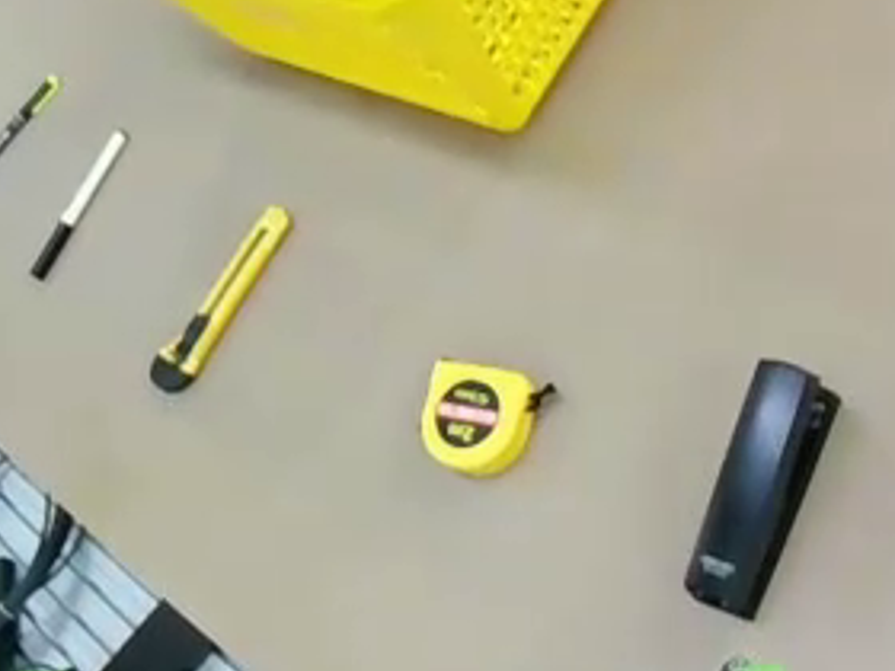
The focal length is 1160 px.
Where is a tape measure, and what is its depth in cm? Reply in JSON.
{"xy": [474, 426], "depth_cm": 62.0}
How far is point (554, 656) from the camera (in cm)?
56.4
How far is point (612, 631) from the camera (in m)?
0.555
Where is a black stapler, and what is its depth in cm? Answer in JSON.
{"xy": [784, 420], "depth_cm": 50.2}
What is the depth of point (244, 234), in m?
0.801
